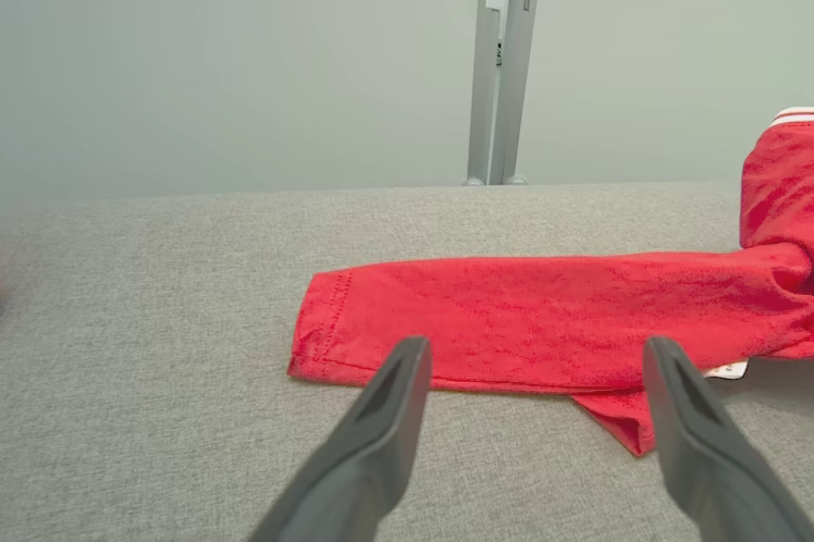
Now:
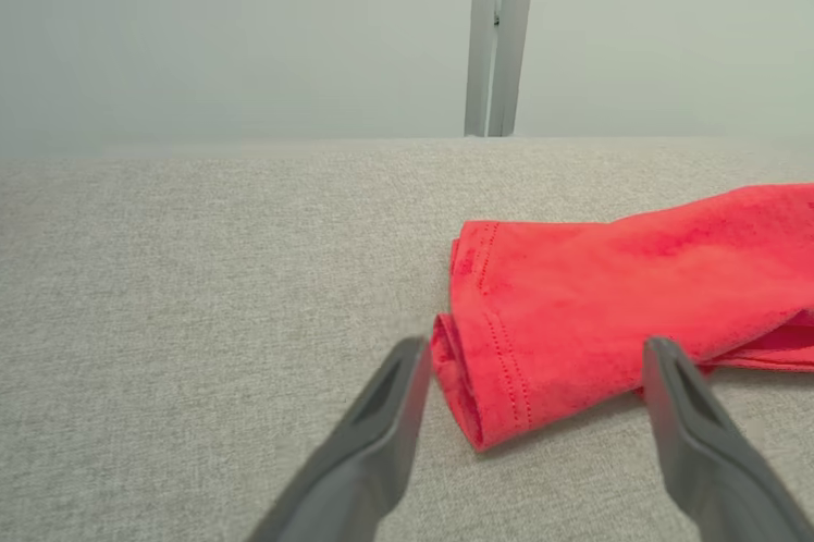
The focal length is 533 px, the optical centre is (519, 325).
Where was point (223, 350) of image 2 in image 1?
[239, 397]
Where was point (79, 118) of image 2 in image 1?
[102, 164]
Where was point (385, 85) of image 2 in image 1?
[392, 132]
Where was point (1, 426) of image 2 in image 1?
[39, 467]
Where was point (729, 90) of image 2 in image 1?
[722, 133]
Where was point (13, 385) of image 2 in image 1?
[49, 430]
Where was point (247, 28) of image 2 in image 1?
[262, 81]
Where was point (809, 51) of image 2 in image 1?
[798, 96]
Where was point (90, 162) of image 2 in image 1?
[117, 215]
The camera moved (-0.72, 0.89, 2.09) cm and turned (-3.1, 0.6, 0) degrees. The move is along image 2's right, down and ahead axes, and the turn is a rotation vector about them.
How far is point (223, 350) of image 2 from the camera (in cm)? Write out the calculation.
Match in image 1: (239, 397)
Lens distortion: small
With the camera's turn undone = (239, 397) rotated by (3.1, -0.6, 0) degrees = (233, 368)
Disparity in y = 368 - 350 = 18 px
Pixels from centre = 368 - 325 = 43 px
Depth = (focal length · move down - pixels from centre · move ahead) / disparity = (533 · 0.89 - 43 · 2.09) / 18 = (474.37 - 89.87) / 18 = 384.5 / 18 = 21.4 cm
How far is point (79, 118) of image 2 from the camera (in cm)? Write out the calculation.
Match in image 1: (102, 164)
Lens distortion: too large to triangulate
Depth ≈ 58.0 cm
